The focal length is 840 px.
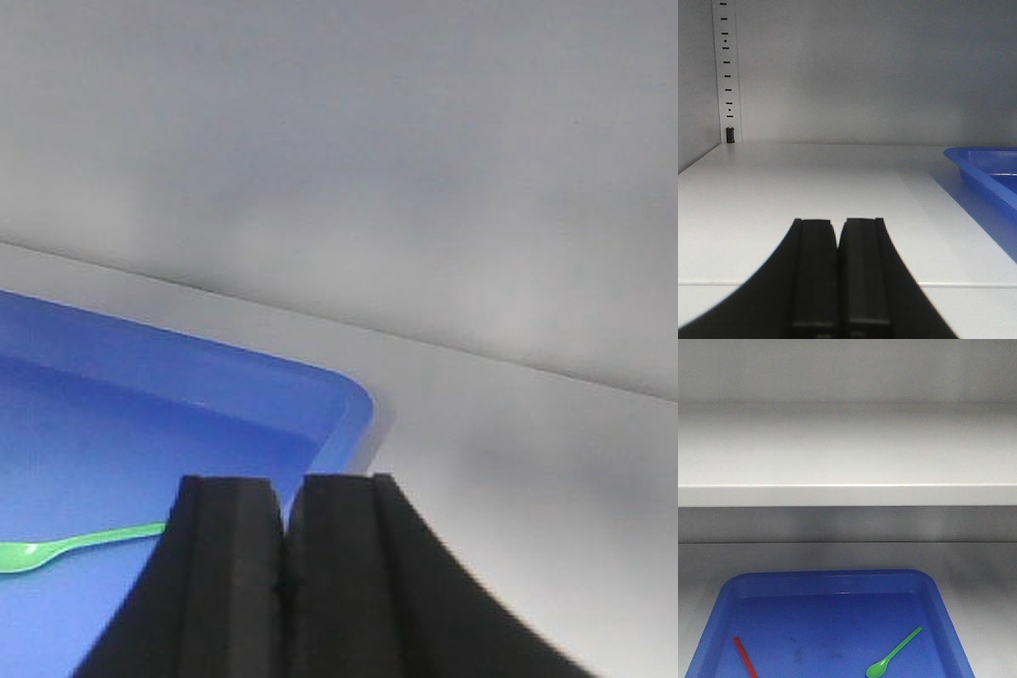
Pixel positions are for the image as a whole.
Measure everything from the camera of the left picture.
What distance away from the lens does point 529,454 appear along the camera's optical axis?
1.483ft

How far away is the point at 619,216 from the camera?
503 mm

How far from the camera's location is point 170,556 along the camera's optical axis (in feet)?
0.316

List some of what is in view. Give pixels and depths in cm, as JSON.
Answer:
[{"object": "green spoon", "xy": [57, 549], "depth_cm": 33.1}]

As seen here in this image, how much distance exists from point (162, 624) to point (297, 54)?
0.489 metres

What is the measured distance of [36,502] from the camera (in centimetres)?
36.4

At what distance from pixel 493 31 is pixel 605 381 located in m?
0.227

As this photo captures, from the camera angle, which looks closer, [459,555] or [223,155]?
[459,555]

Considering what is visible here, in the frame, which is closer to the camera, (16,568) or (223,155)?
(16,568)

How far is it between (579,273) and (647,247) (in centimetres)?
4.1

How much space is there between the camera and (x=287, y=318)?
0.576 metres

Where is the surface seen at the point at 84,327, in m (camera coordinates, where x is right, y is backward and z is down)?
(-0.143, -0.464, -0.007)

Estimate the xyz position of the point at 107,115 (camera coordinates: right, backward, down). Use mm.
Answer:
(-165, -587, -161)

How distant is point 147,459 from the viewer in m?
0.401

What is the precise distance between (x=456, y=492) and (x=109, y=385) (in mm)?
196

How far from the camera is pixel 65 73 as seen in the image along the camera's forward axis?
58.5 cm

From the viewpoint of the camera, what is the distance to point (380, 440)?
0.446m

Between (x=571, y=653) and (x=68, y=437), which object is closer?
(x=571, y=653)
